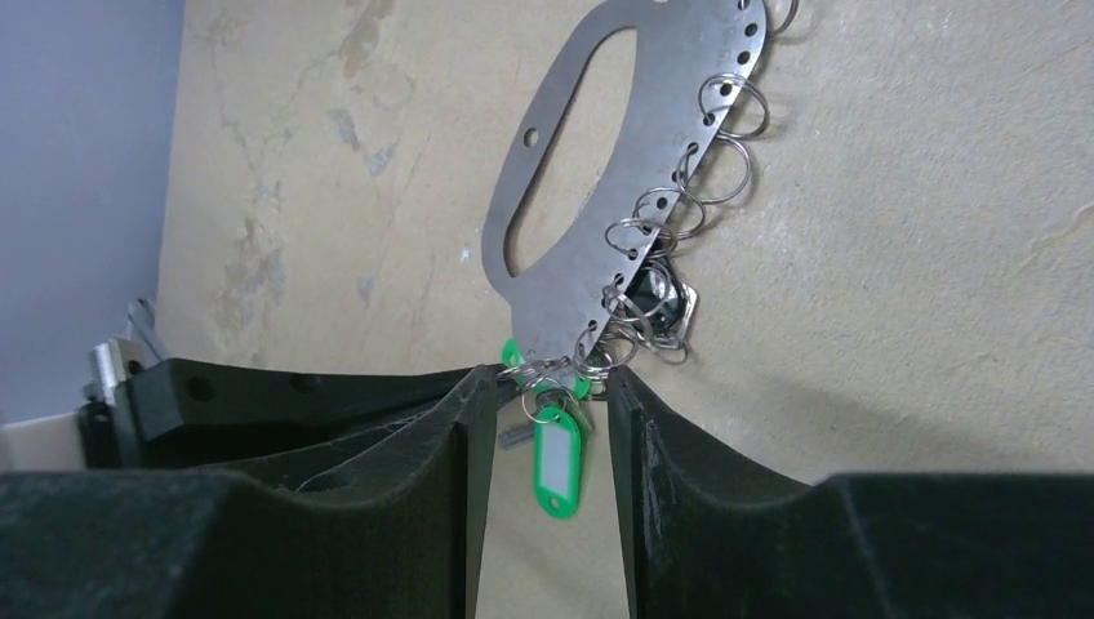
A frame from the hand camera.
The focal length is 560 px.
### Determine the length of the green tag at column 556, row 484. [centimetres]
Maybe 4.6cm.

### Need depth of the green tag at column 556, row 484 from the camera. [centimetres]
Roughly 22.3cm.

